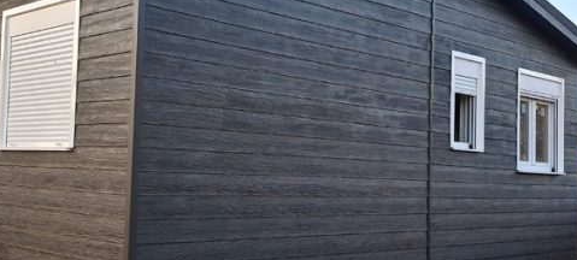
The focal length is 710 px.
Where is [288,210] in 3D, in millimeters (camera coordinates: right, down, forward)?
(-4, 610, 5413)

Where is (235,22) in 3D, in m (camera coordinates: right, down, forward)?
(-0.38, -0.77, 5.04)

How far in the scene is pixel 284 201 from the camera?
5.39 meters

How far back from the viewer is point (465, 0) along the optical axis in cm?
737

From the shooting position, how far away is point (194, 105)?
4.71m

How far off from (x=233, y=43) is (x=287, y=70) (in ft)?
1.95

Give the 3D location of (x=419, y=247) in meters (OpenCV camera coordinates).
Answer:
(1.20, 1.08, 6.68)

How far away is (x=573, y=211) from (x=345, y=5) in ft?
15.7

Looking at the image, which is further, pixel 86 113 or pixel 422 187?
pixel 422 187

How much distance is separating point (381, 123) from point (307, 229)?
1.27 m

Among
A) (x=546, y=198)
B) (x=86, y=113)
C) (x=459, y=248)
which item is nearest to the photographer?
(x=86, y=113)

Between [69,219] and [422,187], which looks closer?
[69,219]

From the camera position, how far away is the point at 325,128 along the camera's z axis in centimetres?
576

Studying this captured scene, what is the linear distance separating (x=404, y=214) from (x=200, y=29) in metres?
2.78

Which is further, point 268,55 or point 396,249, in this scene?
point 396,249

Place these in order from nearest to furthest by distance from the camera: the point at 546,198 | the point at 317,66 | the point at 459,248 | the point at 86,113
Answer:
the point at 86,113 < the point at 317,66 < the point at 459,248 < the point at 546,198

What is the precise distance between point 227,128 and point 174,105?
497 mm

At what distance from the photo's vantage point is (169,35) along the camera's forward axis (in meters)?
4.57

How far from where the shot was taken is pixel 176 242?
15.1ft

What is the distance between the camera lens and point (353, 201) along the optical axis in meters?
6.00

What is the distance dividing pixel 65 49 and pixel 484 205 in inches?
180

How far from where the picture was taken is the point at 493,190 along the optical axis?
7.63m

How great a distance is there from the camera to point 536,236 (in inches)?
330
